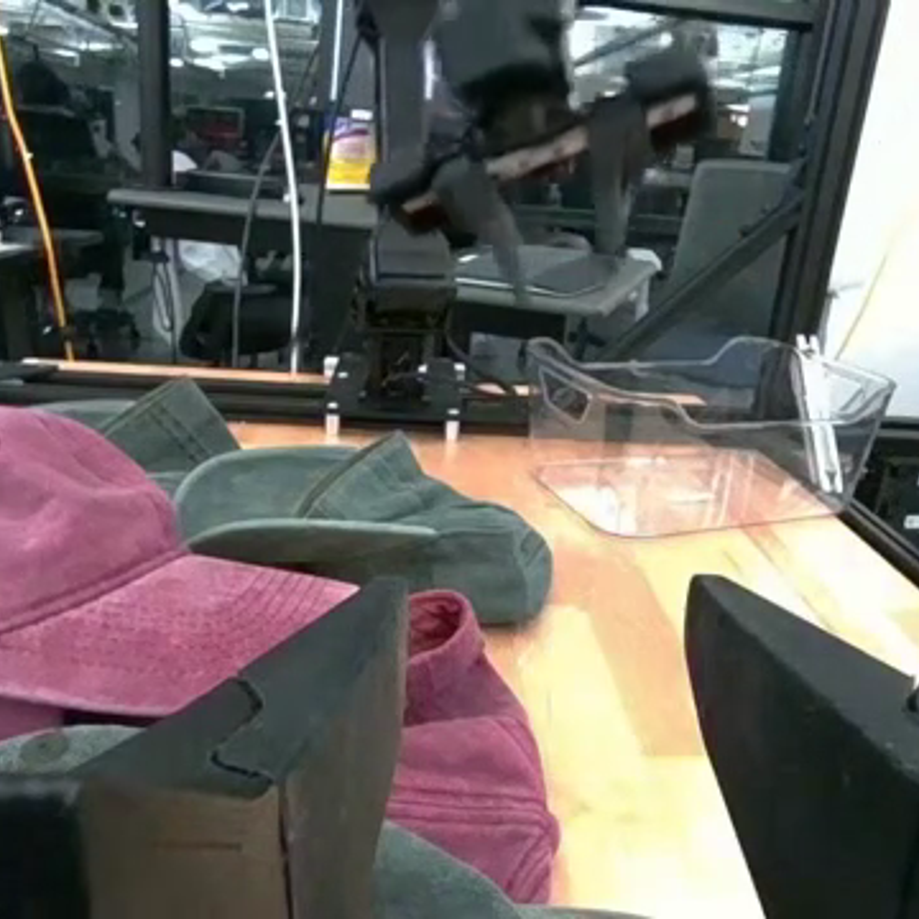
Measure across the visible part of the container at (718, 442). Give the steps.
Real size: about 28.3 cm
Edges: (530, 438), (875, 434)
Size in pixels = sqrt((875 - 530)^2 + (438 - 434)^2) = 345 px
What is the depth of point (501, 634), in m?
0.448
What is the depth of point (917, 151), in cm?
280.1
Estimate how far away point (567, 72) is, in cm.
41.5
